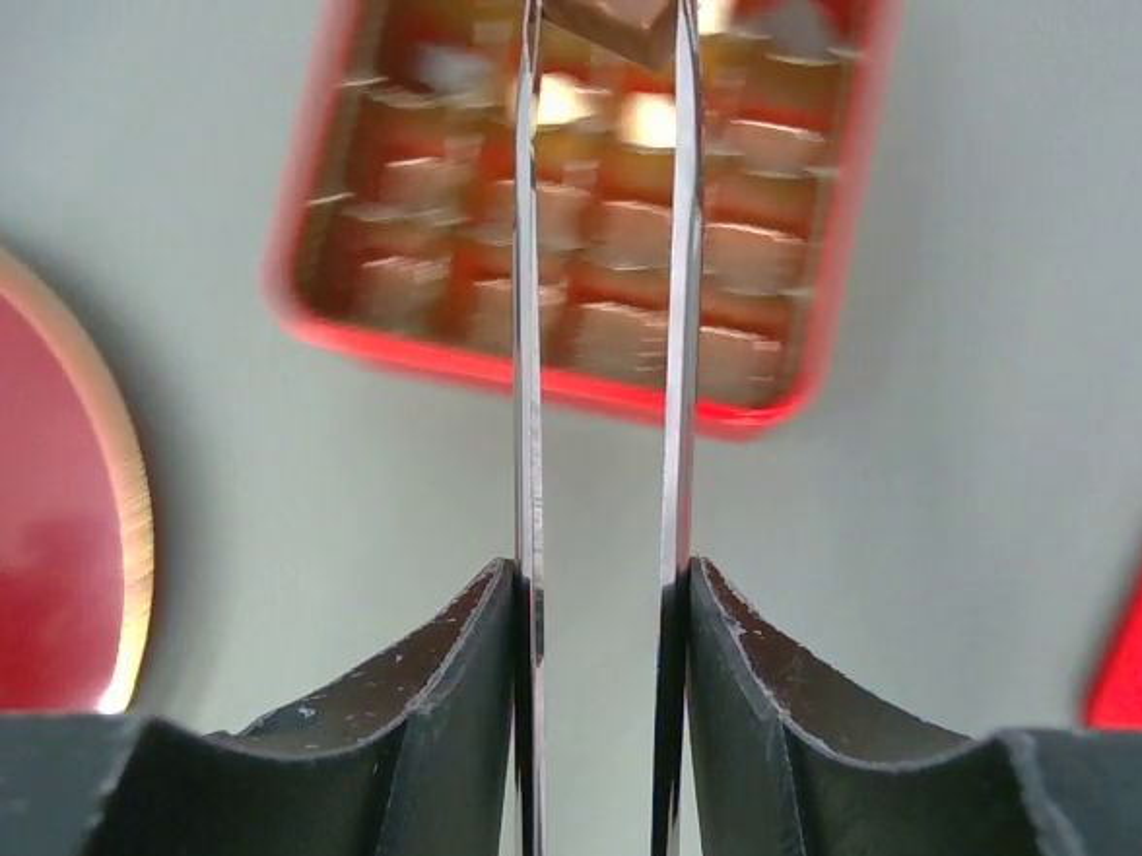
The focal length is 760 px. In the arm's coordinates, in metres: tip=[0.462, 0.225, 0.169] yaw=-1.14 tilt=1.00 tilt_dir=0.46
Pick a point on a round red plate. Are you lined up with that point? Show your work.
Round red plate: pixel (74, 503)
Spot straight below the gripper: (622, 572)
Offset right in the picture ≈ -0.221 m
Offset up in the picture ≈ 0.025 m
Picture right, in the arm's axes = (cos(yaw), sin(yaw)) = (cos(-1.14), sin(-1.14)) = (0.418, -0.909)
Picture up, in the arm's axes = (-sin(yaw), cos(yaw)) = (0.909, 0.418)
Move = offset right × picture right + offset up × picture up = -0.221 × (0.418, -0.909) + 0.025 × (0.909, 0.418) = (-0.070, 0.211) m
New position = tip + move = (0.462, 0.225) + (-0.070, 0.211) = (0.392, 0.436) m
Length of the move = √((-0.070)² + 0.211²) = 0.222 m
Lined up (within 0.02 m)? 0.222 ≥ 0.02, so no
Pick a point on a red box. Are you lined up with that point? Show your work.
Red box: pixel (874, 30)
Spot straight below the gripper: (622, 572)
Offset right in the picture ≈ 0.085 m
Offset up in the picture ≈ 0.181 m
Picture right, in the arm's axes = (cos(yaw), sin(yaw)) = (cos(-1.14), sin(-1.14)) = (0.418, -0.909)
Picture up, in the arm's axes = (-sin(yaw), cos(yaw)) = (0.909, 0.418)
Move = offset right × picture right + offset up × picture up = 0.085 × (0.418, -0.909) + 0.181 × (0.909, 0.418) = (0.200, -0.002) m
New position = tip + move = (0.462, 0.225) + (0.200, -0.002) = (0.662, 0.223) m
Length of the move = √(0.200² + (-0.002)²) = 0.200 m
Lined up (within 0.02 m)? 0.200 ≥ 0.02, so no
